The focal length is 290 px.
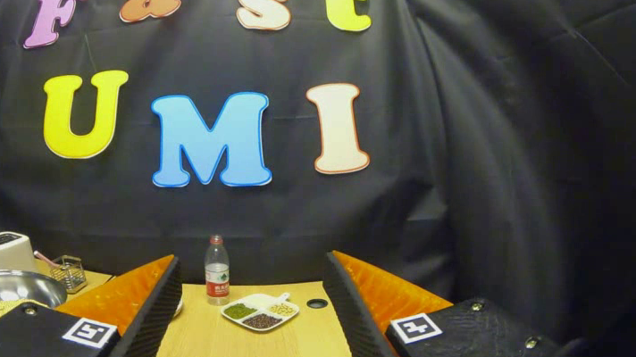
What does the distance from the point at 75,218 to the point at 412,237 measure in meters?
1.051

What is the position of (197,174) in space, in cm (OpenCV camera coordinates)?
(-33.8, -0.8, 76.1)

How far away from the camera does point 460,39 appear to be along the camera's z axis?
683mm

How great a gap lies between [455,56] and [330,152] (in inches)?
20.03

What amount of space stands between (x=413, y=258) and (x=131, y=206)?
866 mm

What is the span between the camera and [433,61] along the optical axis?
78.6 cm

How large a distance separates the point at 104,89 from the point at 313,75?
0.678 m

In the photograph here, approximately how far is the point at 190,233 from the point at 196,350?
0.408 metres

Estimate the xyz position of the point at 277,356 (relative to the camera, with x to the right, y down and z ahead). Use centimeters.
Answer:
(-5.0, 40.6, 46.6)

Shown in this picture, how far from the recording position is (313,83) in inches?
32.43

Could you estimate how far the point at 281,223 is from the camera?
81.4cm

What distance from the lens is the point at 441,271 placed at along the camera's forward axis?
0.791 metres

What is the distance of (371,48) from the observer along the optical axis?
85.7cm

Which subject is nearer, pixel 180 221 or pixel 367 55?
pixel 180 221

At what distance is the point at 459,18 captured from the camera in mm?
665

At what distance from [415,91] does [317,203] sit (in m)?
0.486

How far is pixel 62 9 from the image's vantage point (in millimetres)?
565

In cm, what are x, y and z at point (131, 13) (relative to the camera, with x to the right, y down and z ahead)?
(-62.5, -65.4, 68.5)

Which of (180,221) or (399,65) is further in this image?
(399,65)

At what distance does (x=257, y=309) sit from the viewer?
64.0 cm
